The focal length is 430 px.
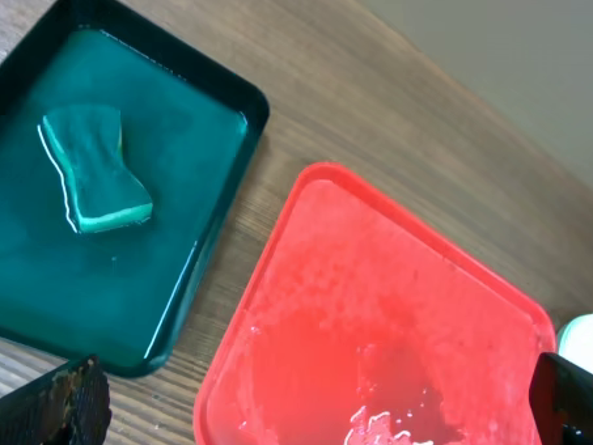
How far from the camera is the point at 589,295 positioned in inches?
24.38

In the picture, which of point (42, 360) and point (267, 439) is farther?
point (267, 439)

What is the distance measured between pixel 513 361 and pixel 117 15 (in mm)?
558

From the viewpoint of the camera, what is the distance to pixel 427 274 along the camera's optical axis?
47.6 centimetres

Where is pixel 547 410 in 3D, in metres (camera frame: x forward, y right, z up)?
(0.085, 0.053, -0.039)

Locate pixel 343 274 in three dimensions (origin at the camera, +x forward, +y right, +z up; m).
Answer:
(0.426, 0.048, -0.052)

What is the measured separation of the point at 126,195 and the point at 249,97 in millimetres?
151

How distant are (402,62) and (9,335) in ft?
1.735

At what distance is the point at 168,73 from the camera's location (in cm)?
40.1

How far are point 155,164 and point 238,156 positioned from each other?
7.6 centimetres

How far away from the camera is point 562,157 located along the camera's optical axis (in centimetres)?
67.8

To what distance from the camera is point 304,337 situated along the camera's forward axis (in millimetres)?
387

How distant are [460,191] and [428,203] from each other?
66 mm

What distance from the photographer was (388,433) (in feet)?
1.299

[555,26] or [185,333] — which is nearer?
[185,333]

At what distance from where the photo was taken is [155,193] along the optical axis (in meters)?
0.364

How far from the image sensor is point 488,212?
0.565 meters

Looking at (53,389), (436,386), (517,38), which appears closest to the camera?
(53,389)

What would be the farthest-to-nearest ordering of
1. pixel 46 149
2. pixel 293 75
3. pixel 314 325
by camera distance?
pixel 293 75 > pixel 314 325 > pixel 46 149

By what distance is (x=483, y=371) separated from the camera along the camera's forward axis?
473mm

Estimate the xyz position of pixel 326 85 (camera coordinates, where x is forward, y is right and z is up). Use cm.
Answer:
(49.7, 3.6, 16.0)

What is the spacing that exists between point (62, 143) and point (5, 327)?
133 millimetres

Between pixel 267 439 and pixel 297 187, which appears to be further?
pixel 297 187
